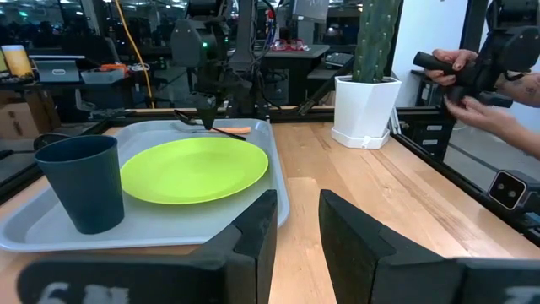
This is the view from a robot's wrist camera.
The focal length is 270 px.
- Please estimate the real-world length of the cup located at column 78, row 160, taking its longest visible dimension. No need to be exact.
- Approx. 12 cm.
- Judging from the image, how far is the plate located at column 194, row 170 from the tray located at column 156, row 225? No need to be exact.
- Approx. 15 cm.
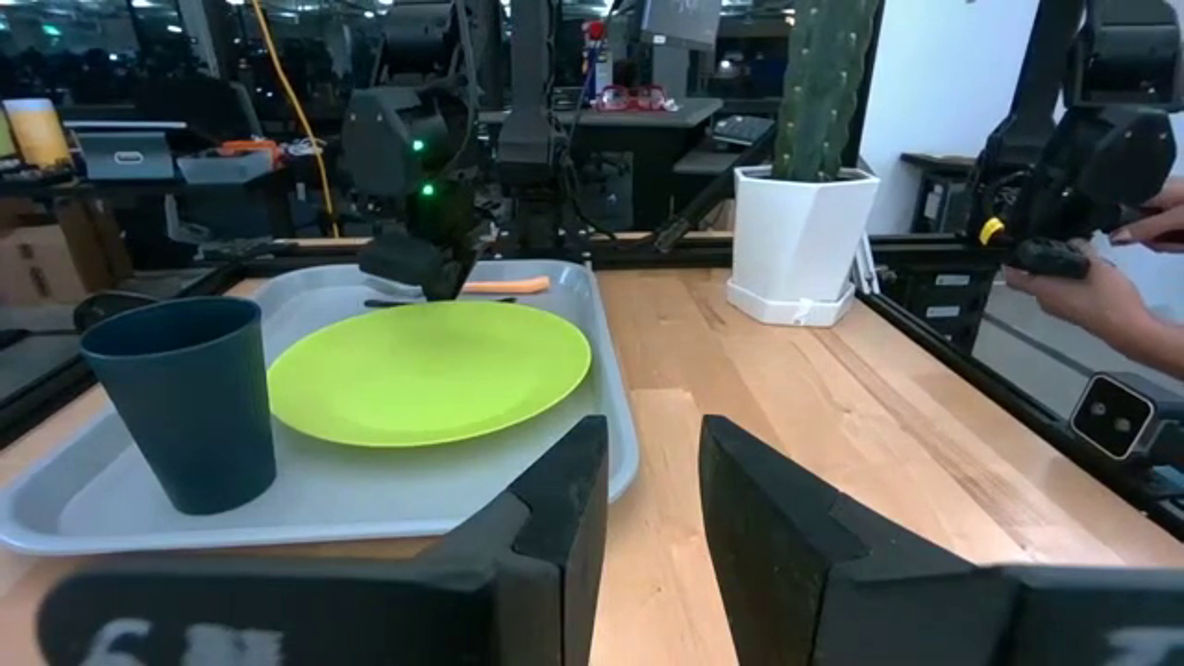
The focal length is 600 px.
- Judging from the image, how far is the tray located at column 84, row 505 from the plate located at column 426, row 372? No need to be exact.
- Approx. 22 cm.
